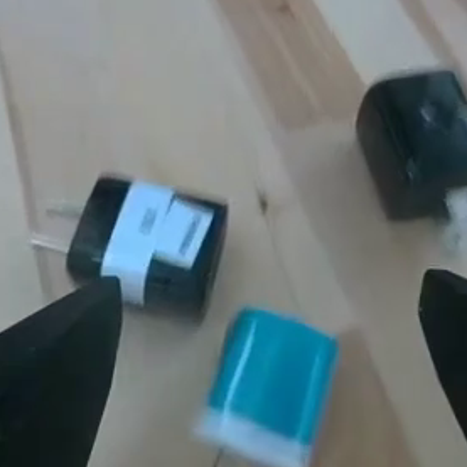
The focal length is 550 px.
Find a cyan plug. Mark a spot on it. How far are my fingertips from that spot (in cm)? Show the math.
Where the fingertips would meet: at (278, 292), depth ≈ 11.0 cm
Cyan plug: at (265, 383), depth ≈ 13.4 cm
Forward = object depth − fingertip depth = 13.4 − 11.0 = 2.4 cm
Right of the fingertips ≈ -0.1 cm
Down from the fingertips ≈ 2.6 cm
Total distance = √(forward² + right² + down²) = √(2.4² + (-0.1)² + 2.6²) = 3.5 cm
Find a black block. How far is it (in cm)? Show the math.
Location: (425, 142)
Edges: (399, 74), (456, 222)
Size in the image = √((456 − 399)² + (222 − 74)²) = 159 px
Real size ≈ 5.0 cm
Depth = focal length × real size ÷ size in the image = 550 × 5.0 ÷ 159 = 17.3 cm
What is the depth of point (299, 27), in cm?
22.8
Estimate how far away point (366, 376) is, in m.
0.16
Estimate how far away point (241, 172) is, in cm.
19.5
